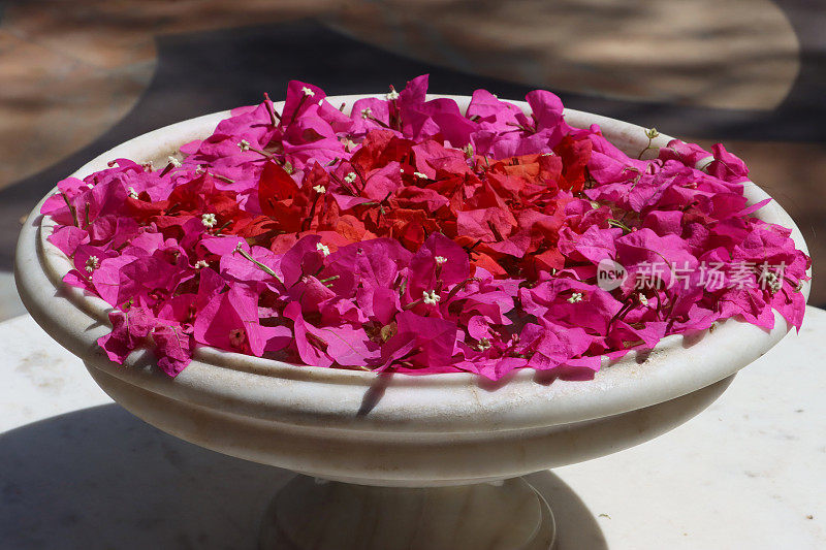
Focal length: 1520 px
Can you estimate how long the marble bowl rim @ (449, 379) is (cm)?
42.2 cm.
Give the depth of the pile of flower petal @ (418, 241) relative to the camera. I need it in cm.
89.2 cm.
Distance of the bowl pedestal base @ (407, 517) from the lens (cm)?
100.5 cm.
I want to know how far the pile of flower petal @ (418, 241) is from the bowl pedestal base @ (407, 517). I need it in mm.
212 mm.
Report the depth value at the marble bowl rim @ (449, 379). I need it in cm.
78.5 cm.
